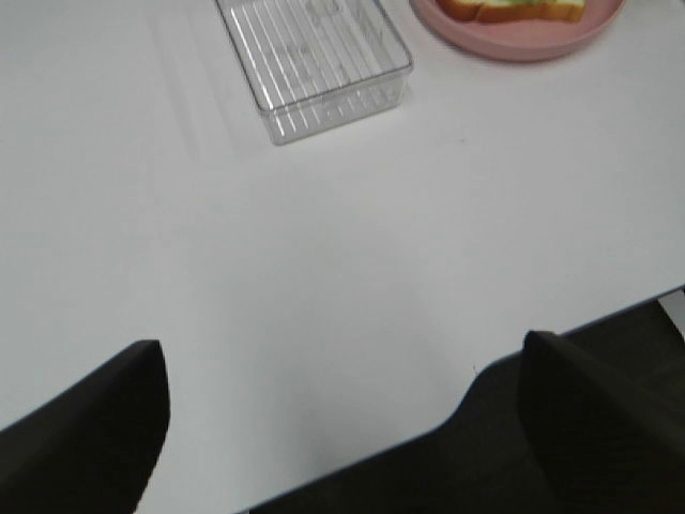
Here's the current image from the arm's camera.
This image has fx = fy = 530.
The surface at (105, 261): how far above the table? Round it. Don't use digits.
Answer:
zero inches
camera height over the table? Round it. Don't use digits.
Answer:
fourteen inches
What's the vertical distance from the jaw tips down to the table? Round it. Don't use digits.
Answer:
ten inches
